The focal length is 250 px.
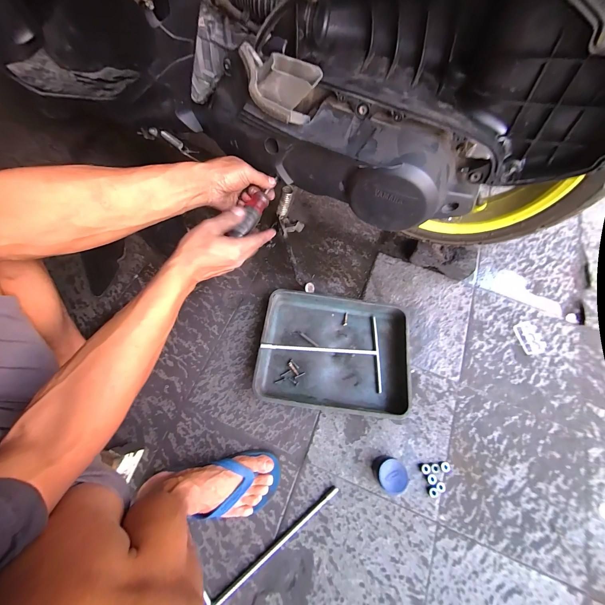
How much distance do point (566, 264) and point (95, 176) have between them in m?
1.152

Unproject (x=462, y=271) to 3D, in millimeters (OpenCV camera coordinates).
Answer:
(439, -85, 699)

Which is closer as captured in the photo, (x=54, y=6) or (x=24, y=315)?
(x=24, y=315)

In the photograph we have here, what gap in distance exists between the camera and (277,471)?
524 millimetres

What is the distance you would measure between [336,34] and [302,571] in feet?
2.939

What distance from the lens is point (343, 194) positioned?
0.444 m

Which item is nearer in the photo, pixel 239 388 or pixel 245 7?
pixel 245 7

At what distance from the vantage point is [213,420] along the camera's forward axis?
567mm

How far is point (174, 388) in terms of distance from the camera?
1.934 feet

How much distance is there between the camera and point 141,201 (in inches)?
13.32

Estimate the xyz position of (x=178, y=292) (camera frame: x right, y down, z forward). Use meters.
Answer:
(-0.165, -0.013, 0.338)

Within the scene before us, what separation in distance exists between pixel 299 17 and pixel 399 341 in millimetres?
614

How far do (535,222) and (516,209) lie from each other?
45 millimetres

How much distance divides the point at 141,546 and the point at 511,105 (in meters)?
0.575

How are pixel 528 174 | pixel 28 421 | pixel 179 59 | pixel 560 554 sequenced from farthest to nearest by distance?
pixel 560 554 > pixel 179 59 > pixel 528 174 > pixel 28 421

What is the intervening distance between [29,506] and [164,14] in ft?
1.872

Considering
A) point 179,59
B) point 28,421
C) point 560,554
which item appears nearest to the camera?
point 28,421

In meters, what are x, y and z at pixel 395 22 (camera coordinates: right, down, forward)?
(0.119, -0.359, 0.327)

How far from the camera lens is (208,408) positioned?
576 mm

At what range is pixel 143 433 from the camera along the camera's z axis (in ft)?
1.801

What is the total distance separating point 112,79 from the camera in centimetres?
56.0

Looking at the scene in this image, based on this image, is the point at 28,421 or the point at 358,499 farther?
the point at 358,499

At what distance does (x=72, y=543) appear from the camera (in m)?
0.176
